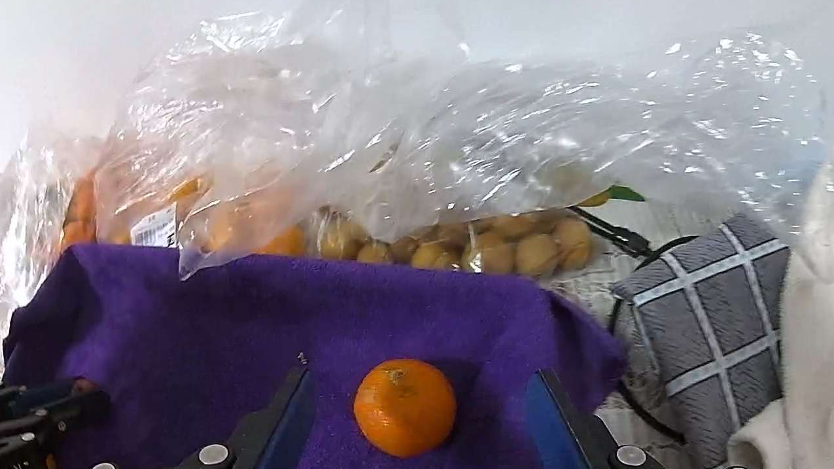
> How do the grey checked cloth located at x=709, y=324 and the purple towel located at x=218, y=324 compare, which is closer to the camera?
the grey checked cloth
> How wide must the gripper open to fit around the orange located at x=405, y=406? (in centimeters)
4.1 cm
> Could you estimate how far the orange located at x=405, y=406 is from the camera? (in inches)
5.8 in
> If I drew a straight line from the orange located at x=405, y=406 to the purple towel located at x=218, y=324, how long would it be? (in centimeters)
12.7 cm
